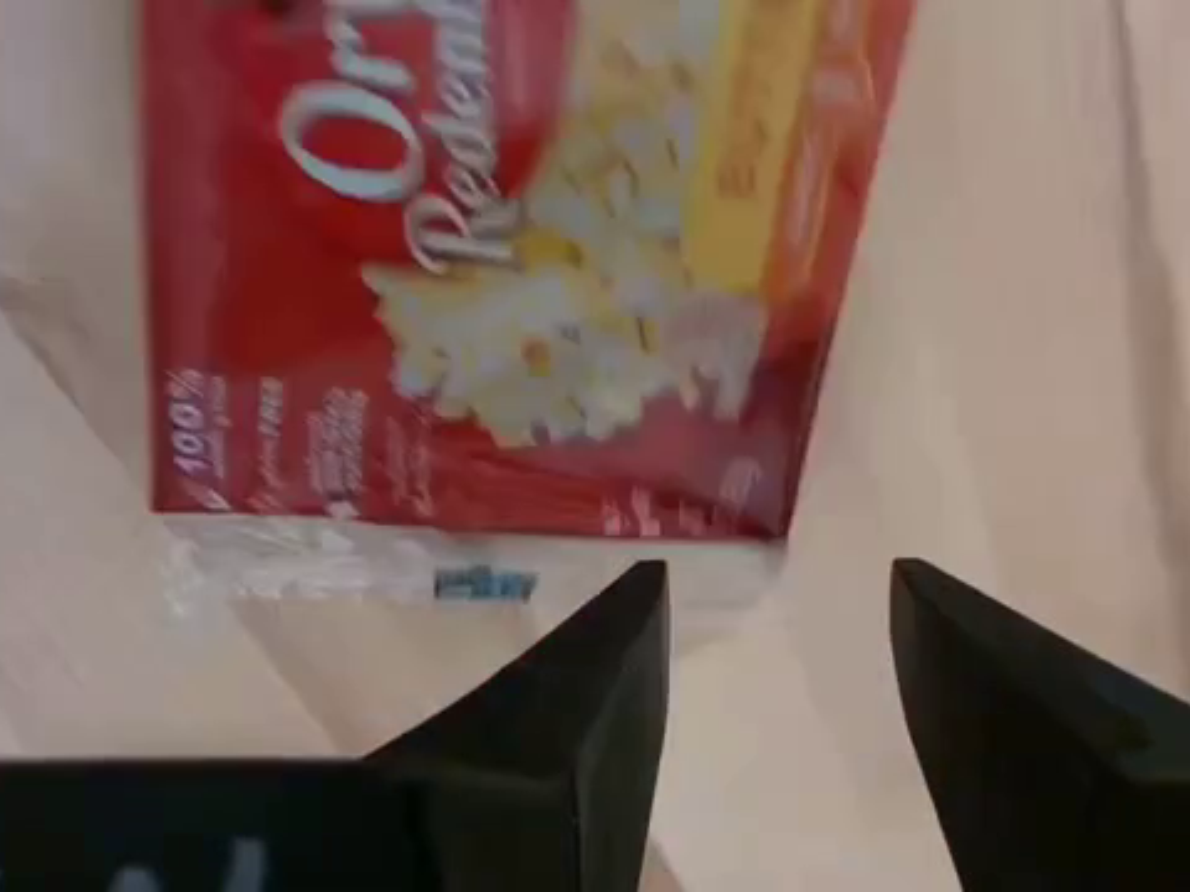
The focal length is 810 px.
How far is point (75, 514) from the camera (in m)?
0.129
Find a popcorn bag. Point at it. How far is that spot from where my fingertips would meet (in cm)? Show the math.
Where the fingertips would meet: at (793, 587), depth ≈ 10.9 cm
Popcorn bag: at (506, 199), depth ≈ 10.8 cm
Forward = object depth − fingertip depth = 10.8 − 10.9 = -0.1 cm
Right of the fingertips ≈ -3.9 cm
Down from the fingertips ≈ -5.2 cm
Straight-line distance = √(forward² + right² + down²) = √((-0.1)² + (-3.9)² + (-5.2)²) = 6.5 cm
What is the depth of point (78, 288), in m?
0.118
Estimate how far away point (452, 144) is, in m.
0.105
